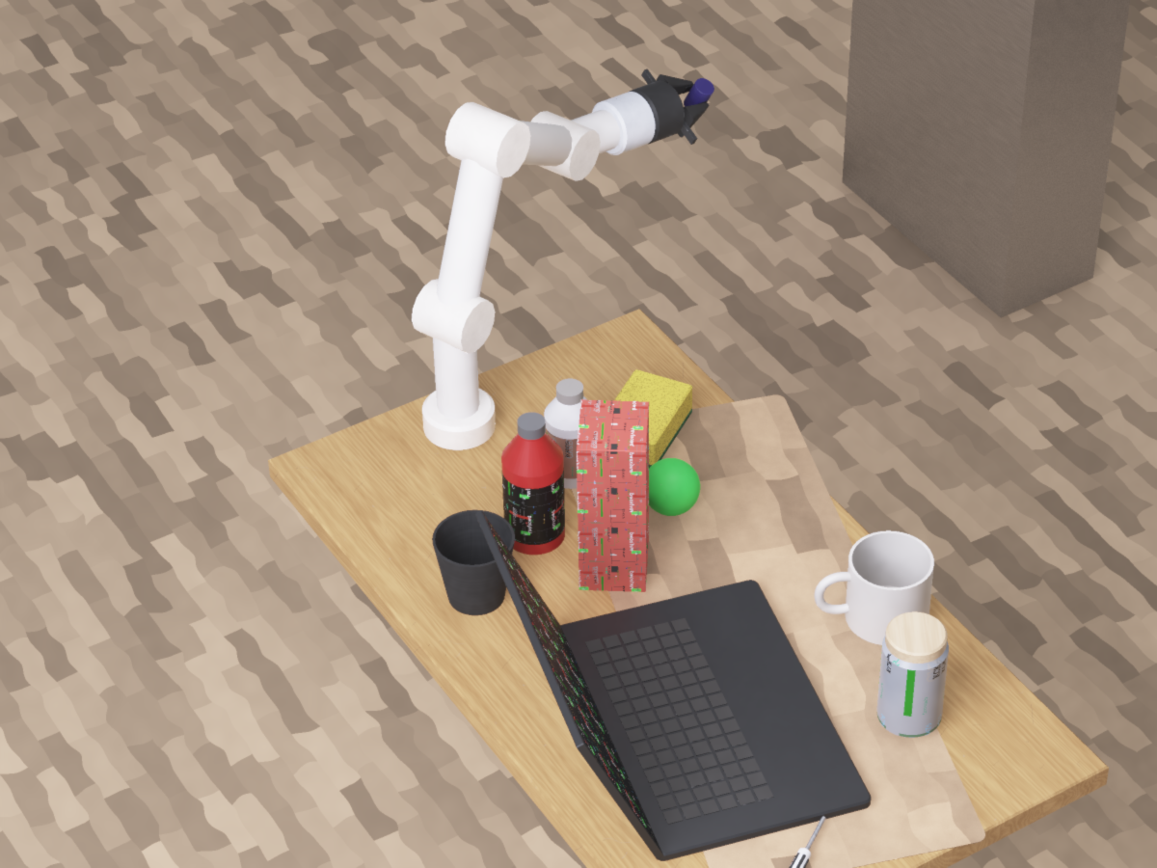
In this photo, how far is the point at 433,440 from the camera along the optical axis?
128.75 inches

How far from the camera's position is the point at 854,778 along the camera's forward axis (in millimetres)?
2875

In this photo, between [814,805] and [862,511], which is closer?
[814,805]

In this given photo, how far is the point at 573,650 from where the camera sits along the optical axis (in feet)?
9.888

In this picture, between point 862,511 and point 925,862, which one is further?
point 862,511

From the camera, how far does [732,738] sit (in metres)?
2.917

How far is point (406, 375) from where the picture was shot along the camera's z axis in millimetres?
4490

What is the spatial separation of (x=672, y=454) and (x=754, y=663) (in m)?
0.347

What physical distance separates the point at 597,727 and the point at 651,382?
57.0 centimetres

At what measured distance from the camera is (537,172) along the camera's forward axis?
4.884 m

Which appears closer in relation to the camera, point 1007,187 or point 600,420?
point 600,420

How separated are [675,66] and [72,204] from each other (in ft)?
3.578

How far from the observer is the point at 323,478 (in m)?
3.237

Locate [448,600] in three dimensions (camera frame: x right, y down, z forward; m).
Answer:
(-0.139, 0.178, 3.085)

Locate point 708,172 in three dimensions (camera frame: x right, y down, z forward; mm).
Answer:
(219, -442, 4877)

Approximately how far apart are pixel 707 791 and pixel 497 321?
182.1 centimetres

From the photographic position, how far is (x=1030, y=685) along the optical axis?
3978mm
